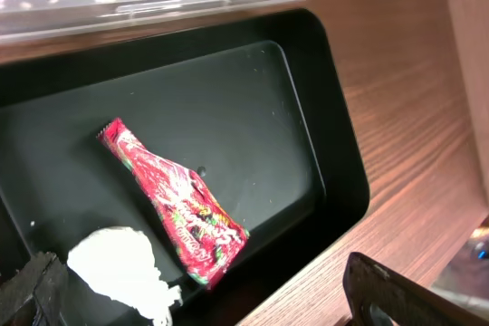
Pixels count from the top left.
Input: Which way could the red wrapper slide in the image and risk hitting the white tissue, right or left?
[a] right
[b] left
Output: b
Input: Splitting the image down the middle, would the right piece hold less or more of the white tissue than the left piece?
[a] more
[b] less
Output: b
